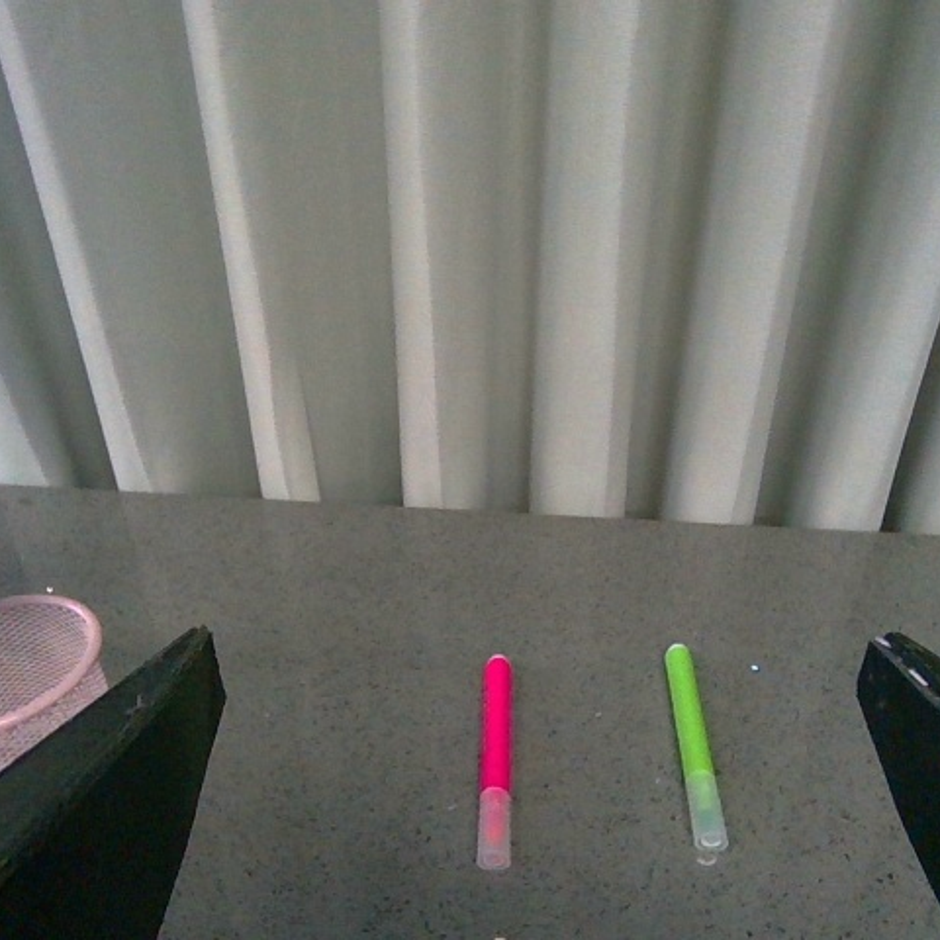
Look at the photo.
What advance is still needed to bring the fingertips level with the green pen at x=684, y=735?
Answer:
Approximately 219 mm
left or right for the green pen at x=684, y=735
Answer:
Right
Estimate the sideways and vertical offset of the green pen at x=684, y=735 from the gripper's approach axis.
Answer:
111 mm right, then 260 mm down
